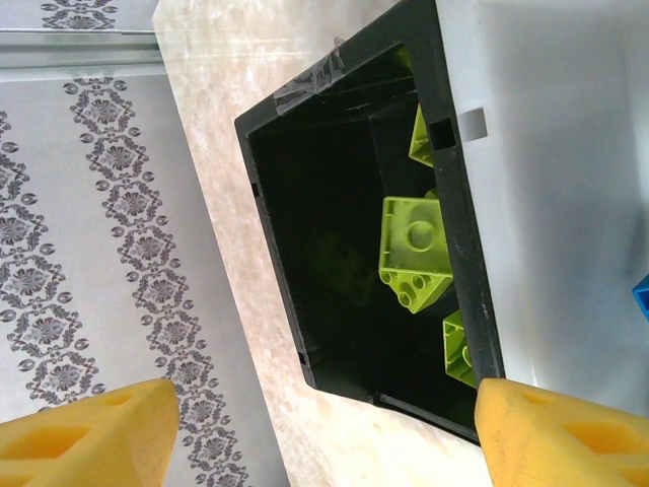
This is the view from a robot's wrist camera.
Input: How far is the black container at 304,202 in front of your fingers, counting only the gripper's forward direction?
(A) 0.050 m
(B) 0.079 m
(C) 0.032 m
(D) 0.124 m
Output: D
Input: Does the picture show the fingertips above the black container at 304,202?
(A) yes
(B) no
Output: B
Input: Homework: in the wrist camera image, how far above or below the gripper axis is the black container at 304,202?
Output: 0.005 m up
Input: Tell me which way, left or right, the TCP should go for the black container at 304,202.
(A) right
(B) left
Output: B
